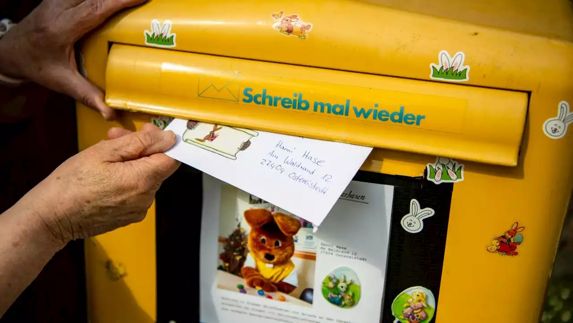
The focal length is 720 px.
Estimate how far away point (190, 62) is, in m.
0.679
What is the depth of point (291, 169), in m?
0.644
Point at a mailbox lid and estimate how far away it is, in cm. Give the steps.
Position in the image: (320, 104)
Opposite edges: (108, 75), (521, 130)
Size in pixels = sqrt((521 - 108)**2 + (130 - 75)**2) = 417 px
Real size ~ 38.0 cm
Distance from the camera = focal length * real size / size in pixels = 720 * 38.0 / 417 = 65.6 cm
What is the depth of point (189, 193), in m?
0.730
